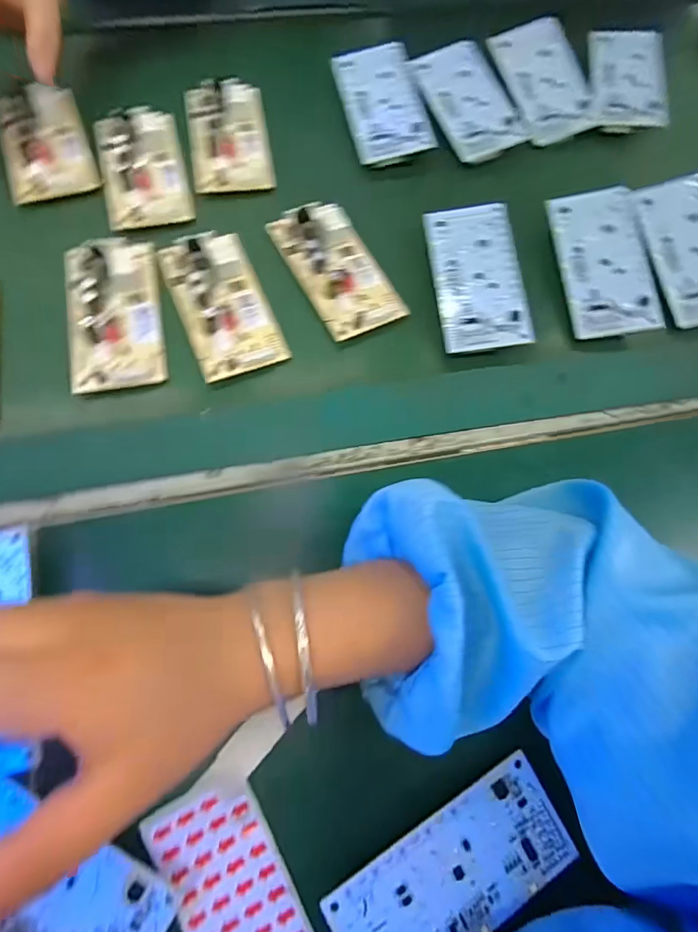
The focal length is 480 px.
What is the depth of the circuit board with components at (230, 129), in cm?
38.2
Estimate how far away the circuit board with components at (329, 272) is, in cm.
34.4
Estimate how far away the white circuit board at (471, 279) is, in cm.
33.4
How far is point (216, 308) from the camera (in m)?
0.318
